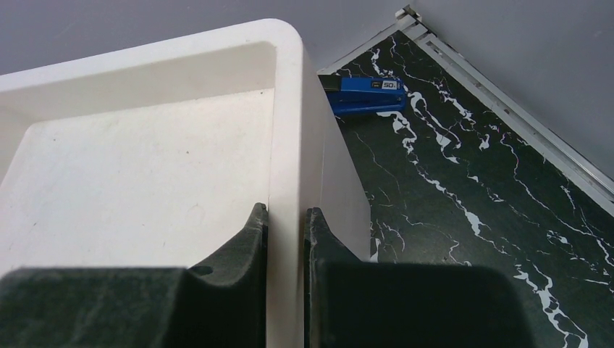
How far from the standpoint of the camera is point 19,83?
0.659 ft

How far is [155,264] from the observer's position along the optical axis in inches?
6.87

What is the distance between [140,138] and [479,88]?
0.417m

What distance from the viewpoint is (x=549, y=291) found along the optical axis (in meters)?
0.312

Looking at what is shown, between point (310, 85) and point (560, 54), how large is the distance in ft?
1.083

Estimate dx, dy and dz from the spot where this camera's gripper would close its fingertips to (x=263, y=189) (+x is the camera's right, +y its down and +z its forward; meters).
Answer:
(-0.016, -0.011, 0.022)

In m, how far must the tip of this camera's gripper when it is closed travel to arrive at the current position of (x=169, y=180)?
0.087

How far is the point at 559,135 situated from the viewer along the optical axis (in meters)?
0.379

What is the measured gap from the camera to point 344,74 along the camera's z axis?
0.487 metres

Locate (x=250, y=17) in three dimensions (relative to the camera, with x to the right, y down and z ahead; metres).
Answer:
(-0.073, -0.205, 0.400)

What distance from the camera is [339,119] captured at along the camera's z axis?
1.498 ft

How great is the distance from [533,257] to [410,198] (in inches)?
5.46

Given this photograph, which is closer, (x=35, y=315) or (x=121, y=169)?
(x=35, y=315)

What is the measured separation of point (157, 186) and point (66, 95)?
90 millimetres

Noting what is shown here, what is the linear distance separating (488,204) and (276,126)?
315 millimetres

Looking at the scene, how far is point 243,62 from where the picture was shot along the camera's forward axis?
0.562 ft

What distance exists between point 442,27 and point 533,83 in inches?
6.31

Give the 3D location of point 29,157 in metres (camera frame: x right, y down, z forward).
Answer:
(-0.205, -0.015, 0.229)

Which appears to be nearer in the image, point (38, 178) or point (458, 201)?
point (38, 178)

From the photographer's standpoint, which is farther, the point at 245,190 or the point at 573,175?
the point at 573,175

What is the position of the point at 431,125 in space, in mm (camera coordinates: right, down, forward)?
(165, -70, 416)

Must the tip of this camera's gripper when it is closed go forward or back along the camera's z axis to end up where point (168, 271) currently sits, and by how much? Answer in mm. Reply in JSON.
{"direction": "back", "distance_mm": 112}

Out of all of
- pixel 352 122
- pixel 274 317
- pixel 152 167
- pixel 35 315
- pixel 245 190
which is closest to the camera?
pixel 35 315

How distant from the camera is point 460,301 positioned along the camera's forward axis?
0.032 meters

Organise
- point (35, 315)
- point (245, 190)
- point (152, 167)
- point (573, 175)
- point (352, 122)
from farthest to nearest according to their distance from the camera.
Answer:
point (352, 122), point (573, 175), point (152, 167), point (245, 190), point (35, 315)

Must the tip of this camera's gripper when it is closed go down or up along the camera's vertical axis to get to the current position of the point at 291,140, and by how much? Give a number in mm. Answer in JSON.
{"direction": "up", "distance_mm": 34}

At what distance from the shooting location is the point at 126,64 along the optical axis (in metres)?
0.178
